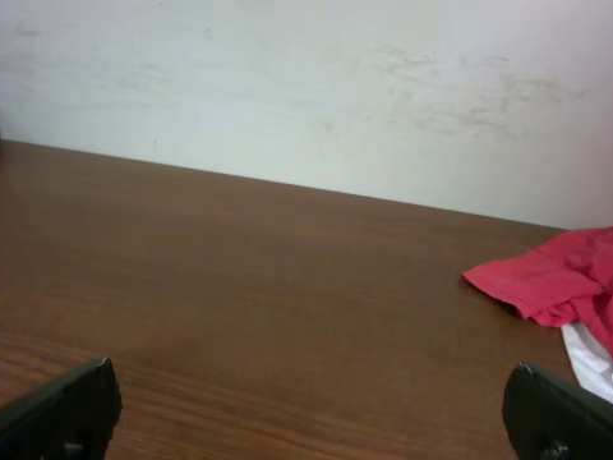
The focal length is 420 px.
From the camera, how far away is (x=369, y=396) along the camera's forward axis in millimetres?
303

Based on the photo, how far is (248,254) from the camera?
45.7 cm

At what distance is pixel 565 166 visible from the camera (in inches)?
21.97

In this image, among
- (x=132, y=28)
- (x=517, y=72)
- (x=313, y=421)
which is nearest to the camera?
(x=313, y=421)

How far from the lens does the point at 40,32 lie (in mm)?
603

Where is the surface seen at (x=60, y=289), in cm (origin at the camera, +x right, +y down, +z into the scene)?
(-22.3, 5.4, 37.7)

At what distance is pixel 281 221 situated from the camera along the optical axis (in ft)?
1.743

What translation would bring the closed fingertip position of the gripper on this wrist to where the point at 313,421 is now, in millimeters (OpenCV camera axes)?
(4, 95, 185)

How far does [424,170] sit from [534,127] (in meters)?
0.151

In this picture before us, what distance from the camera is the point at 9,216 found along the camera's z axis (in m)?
0.482

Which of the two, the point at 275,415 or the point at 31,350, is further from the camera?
the point at 31,350

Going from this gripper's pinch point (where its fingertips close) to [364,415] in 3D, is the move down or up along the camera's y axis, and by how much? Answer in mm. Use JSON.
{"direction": "down", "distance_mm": 95}

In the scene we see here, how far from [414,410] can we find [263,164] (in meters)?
0.437

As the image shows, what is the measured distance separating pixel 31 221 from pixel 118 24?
11.84 inches

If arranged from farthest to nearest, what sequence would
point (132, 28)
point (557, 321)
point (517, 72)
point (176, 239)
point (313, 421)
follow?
1. point (132, 28)
2. point (517, 72)
3. point (176, 239)
4. point (557, 321)
5. point (313, 421)

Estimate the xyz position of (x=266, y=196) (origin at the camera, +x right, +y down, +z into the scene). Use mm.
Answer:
(-57, -48, 594)

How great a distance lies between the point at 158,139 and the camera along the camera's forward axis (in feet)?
2.134

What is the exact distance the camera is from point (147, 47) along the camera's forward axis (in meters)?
0.586

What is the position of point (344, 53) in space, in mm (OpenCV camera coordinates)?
(50, -233, 543)

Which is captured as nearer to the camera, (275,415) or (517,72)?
(275,415)

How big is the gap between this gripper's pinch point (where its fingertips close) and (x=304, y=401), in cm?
21.6

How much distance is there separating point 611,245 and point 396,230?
10.19 inches

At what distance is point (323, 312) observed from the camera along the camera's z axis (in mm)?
381

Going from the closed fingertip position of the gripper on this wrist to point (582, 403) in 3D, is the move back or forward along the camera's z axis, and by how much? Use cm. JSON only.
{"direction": "back", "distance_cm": 2.5}

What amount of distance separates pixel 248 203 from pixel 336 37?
0.247 m

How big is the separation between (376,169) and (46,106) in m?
0.529

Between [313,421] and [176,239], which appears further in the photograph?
[176,239]
